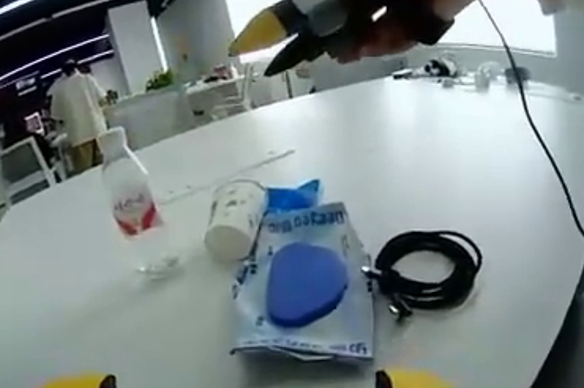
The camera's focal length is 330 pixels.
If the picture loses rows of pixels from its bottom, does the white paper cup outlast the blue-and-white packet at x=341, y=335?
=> Yes.
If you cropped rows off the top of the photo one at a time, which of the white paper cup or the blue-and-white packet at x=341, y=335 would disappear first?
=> The white paper cup.
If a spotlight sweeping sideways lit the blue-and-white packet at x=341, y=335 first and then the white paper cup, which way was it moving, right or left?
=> Left.
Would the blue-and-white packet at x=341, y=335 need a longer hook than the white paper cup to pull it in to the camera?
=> No.
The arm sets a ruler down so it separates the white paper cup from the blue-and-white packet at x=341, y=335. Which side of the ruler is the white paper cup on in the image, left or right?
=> Left.
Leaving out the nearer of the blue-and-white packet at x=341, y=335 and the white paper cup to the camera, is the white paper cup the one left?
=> Yes.
